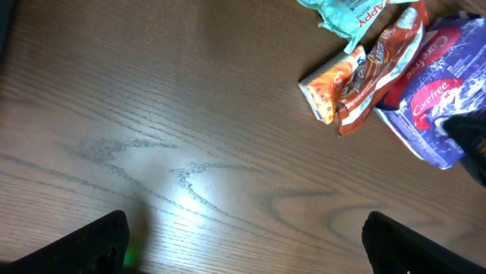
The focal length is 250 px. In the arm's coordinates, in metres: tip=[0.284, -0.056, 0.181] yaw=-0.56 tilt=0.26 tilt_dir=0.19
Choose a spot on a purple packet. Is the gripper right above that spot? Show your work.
Purple packet: at (439, 90)
Spot straight below the gripper: (211, 119)
Offset right in the image ≈ 0.224 m
Offset up in the image ≈ 0.039 m
Image right, in the arm's axes = (cos(yaw), sin(yaw)) = (cos(-0.56), sin(-0.56)) = (0.847, -0.531)
Image up, in the arm's axes = (-sin(yaw), cos(yaw)) = (0.531, 0.847)
Move = offset right × image right + offset up × image up = 0.224 × (0.847, -0.531) + 0.039 × (0.531, 0.847) = (0.210, -0.086) m
Goal = tip + move = (0.284, -0.056) + (0.210, -0.086) = (0.494, -0.142) m
Distance to move = √(0.210² + (-0.086)²) = 0.227 m
Lined up (within 0.02 m)? 0.227 ≥ 0.02, so no
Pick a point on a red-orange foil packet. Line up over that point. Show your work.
Red-orange foil packet: at (378, 72)
Spot straight below the gripper: (211, 119)
Offset right in the image ≈ 0.164 m
Offset up in the image ≈ 0.055 m
Image right, in the arm's axes = (cos(yaw), sin(yaw)) = (cos(-0.56), sin(-0.56)) = (0.847, -0.531)
Image up, in the arm's axes = (-sin(yaw), cos(yaw)) = (0.531, 0.847)
Move = offset right × image right + offset up × image up = 0.164 × (0.847, -0.531) + 0.055 × (0.531, 0.847) = (0.168, -0.040) m
Goal = tip + move = (0.284, -0.056) + (0.168, -0.040) = (0.452, -0.096) m
Distance to move = √(0.168² + (-0.040)²) = 0.173 m
Already lined up (within 0.02 m)? 0.173 ≥ 0.02, so no
